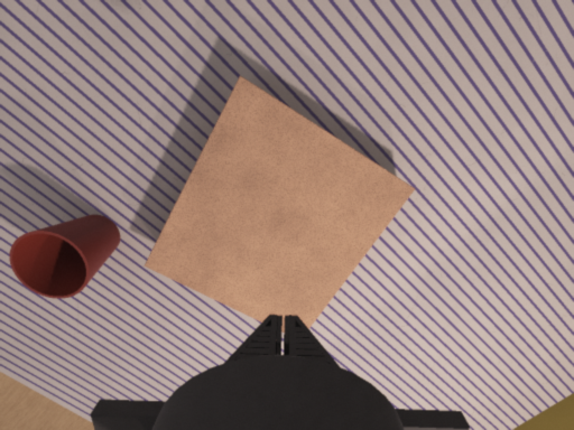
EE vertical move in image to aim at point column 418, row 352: down
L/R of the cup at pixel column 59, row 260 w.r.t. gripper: left
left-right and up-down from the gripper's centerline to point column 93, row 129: left by 9.0 in, up by 3.0 in
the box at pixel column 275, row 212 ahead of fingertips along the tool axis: 7.4 in
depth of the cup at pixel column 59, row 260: 13.8 in
